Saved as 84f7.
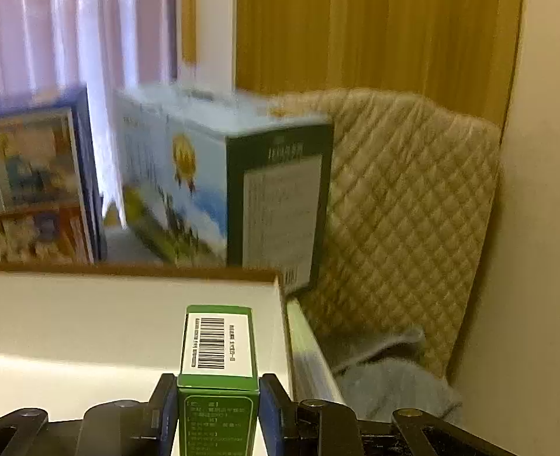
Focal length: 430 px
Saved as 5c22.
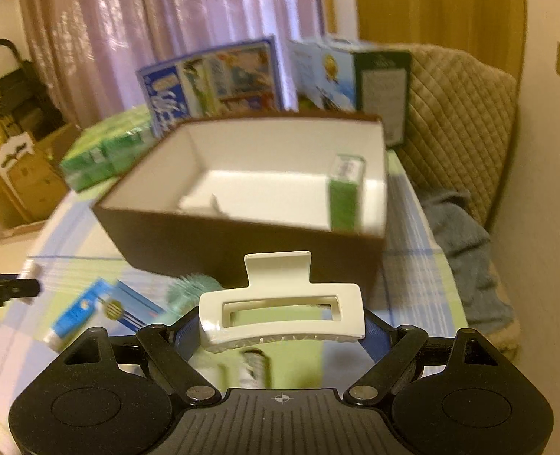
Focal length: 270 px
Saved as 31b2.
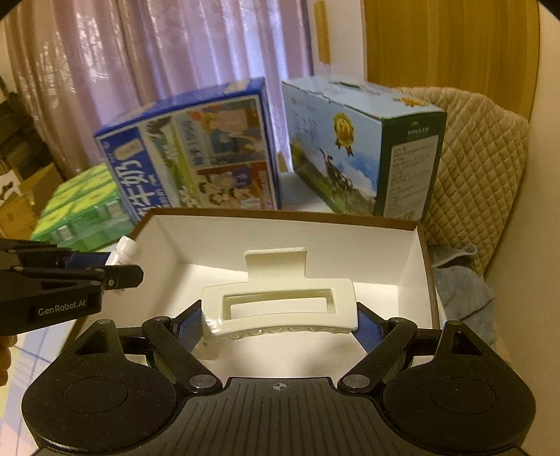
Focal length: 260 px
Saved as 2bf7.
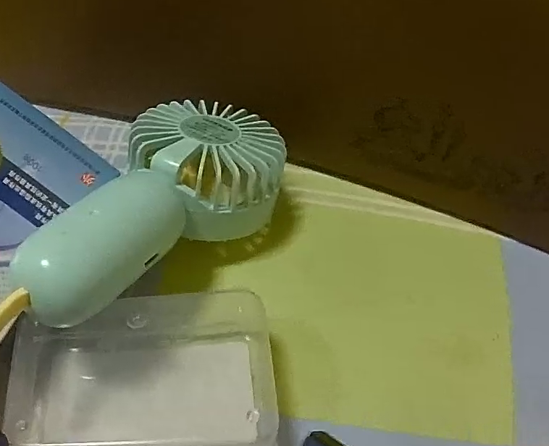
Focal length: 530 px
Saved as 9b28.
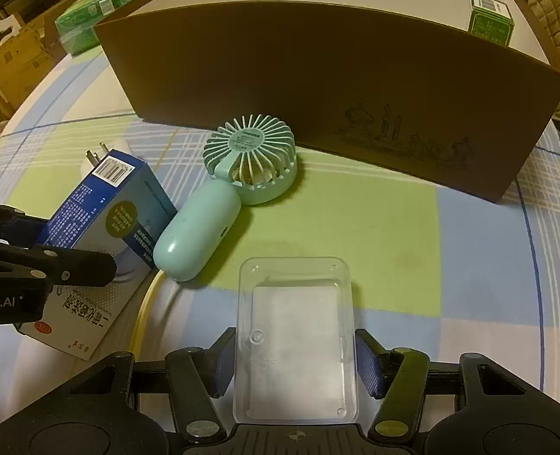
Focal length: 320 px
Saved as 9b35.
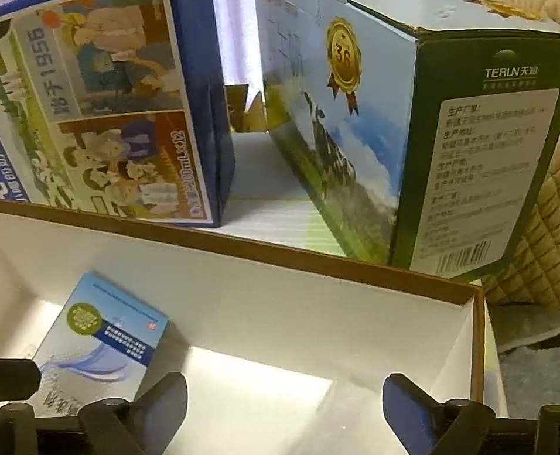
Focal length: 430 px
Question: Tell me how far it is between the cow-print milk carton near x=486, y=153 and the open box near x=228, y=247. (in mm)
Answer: 153

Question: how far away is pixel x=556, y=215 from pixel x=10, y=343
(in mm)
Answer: 562

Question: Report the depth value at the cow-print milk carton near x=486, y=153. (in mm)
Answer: 229

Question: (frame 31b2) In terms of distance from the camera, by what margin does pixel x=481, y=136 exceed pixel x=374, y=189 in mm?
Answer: 99

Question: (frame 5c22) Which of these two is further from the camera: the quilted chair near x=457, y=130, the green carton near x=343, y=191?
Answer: quilted chair

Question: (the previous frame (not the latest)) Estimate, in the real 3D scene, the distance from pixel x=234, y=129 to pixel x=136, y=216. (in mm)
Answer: 91

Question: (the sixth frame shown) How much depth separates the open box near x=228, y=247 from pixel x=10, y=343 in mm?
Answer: 92

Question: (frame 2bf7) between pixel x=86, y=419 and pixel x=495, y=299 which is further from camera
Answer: pixel x=495, y=299

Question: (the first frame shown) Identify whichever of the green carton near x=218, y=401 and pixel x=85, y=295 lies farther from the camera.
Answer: pixel x=85, y=295

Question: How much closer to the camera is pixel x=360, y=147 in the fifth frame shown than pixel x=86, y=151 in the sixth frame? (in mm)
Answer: 111

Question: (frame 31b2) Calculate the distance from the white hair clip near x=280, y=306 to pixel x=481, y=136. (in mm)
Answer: 574

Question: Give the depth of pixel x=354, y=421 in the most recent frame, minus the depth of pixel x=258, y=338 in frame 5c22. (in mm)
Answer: 136

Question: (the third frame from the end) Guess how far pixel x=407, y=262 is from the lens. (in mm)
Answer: 228

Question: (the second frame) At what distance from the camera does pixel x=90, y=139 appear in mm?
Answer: 572

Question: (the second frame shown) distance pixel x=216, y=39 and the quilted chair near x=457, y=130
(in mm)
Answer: 1258

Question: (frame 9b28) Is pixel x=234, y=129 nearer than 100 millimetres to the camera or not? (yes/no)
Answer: no

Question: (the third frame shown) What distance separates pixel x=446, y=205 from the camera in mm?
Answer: 513

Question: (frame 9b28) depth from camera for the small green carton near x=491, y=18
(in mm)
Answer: 142

